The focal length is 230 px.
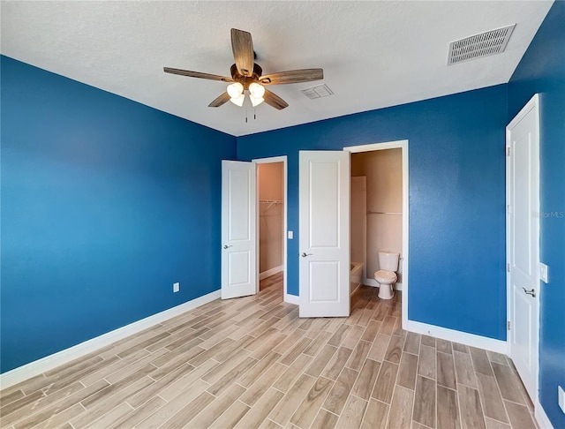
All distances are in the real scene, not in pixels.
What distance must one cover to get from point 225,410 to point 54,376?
1691 millimetres

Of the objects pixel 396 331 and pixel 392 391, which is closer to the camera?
pixel 392 391

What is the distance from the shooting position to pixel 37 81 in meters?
2.12

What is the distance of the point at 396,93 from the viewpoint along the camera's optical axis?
262 cm

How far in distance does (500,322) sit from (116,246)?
14.0ft

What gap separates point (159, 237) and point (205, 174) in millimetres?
1216

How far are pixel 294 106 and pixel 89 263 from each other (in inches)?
118

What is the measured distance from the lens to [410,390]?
1.91 meters

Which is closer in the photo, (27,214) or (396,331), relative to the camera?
(27,214)

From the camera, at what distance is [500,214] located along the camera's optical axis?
241 cm

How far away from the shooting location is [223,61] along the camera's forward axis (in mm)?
2055

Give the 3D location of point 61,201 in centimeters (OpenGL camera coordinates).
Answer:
(-216, 13, -225)

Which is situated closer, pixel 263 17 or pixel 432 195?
pixel 263 17

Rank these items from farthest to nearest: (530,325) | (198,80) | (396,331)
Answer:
(396,331) > (198,80) > (530,325)

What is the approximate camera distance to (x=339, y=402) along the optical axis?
5.86 ft

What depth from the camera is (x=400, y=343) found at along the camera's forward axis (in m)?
2.57

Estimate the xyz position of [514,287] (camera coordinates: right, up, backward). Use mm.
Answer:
(2202, -692, -2188)

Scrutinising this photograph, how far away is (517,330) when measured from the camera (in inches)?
83.2

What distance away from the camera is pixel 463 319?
2.58 meters

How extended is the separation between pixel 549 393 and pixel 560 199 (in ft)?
4.10

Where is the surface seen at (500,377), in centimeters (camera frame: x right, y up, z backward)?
(194, -145, -205)

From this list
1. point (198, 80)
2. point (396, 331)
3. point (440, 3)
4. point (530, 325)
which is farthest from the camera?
point (396, 331)

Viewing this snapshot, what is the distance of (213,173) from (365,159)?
2884 mm
